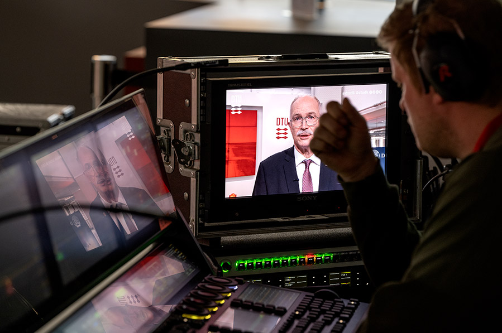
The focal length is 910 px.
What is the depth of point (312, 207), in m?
1.707
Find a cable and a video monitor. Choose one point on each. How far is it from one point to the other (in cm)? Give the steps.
Cable: at (162, 70), depth: about 158.1 cm
Video monitor: at (271, 143), depth: about 164.1 cm
Gap in the image plane: about 22.8 cm
Depth gap = 164.1 - 158.1 = 6.0 cm
Distance = sqrt(gap in the image plane^2 + depth gap^2) = sqrt(22.8^2 + 6.0^2) = 23.6 cm
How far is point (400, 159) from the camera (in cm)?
176.5
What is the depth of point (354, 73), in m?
1.687
